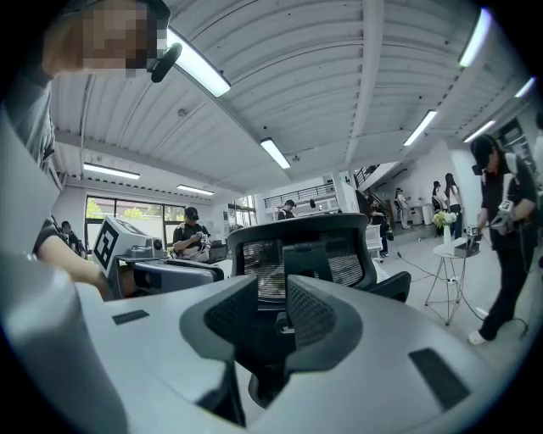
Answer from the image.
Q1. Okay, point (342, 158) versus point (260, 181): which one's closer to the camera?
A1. point (342, 158)

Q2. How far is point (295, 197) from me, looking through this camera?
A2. about 511 cm

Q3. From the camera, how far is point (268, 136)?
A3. about 226 cm

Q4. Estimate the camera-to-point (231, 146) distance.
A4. about 237 cm

